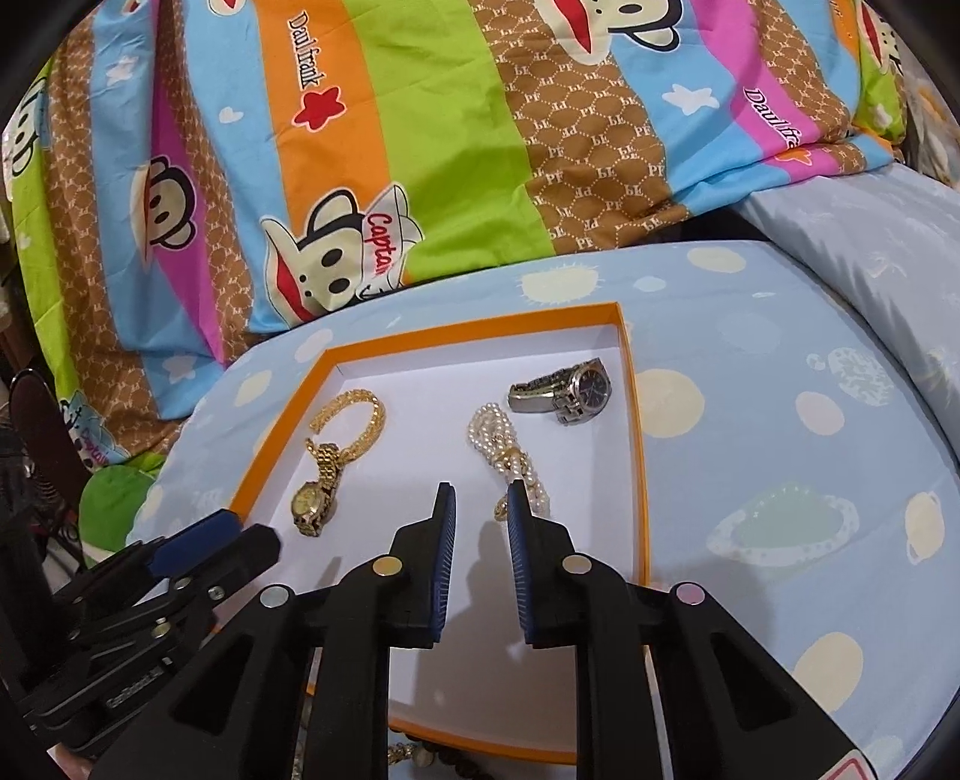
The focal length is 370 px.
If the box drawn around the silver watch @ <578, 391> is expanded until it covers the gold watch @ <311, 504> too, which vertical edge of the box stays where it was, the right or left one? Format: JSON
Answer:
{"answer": "right"}
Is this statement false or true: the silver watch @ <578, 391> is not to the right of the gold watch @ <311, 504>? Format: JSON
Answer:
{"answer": "false"}
